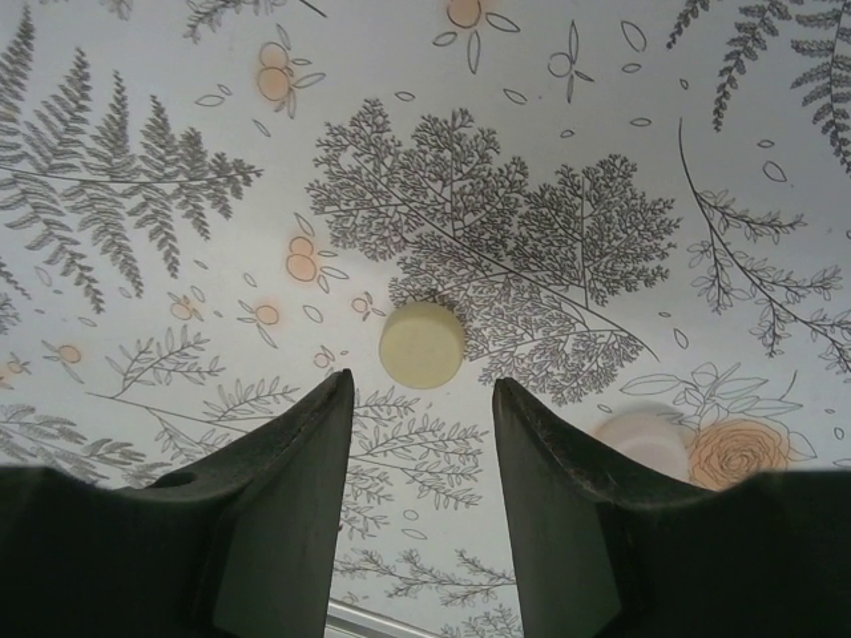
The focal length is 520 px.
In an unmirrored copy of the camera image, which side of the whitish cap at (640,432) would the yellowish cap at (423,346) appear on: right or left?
left
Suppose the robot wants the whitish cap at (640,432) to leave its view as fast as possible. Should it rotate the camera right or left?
left
